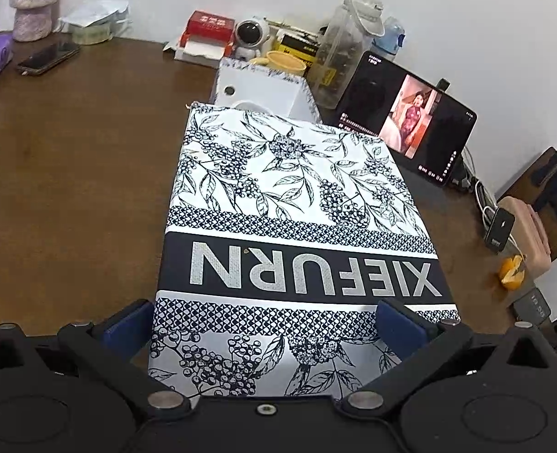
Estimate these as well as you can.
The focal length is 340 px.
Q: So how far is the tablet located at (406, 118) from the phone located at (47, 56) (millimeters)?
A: The distance is about 770 mm.
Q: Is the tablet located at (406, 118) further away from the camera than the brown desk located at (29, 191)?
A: Yes
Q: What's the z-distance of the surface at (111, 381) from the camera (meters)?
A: Close to 0.064 m.
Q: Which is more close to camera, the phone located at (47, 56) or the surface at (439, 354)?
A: I'd say the surface at (439, 354).
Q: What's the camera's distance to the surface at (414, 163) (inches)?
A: Around 26.3 in.
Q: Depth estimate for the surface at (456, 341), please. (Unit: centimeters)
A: Roughly 8.3 cm.
